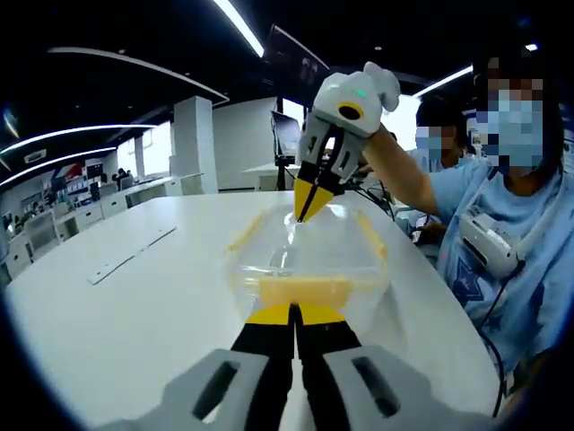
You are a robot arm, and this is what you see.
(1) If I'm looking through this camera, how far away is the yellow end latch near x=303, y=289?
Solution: 123 mm
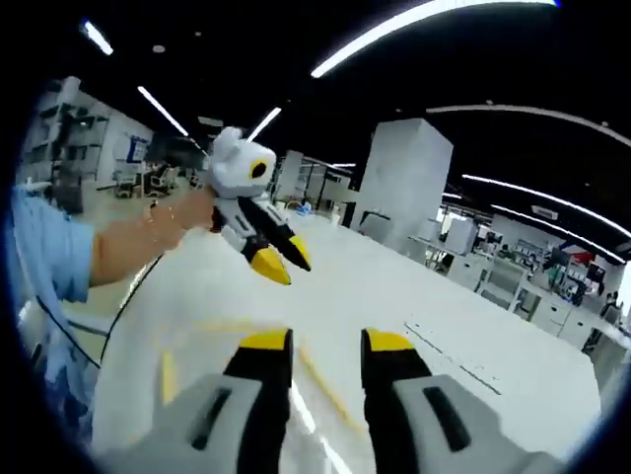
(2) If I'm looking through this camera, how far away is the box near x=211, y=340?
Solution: 245 mm
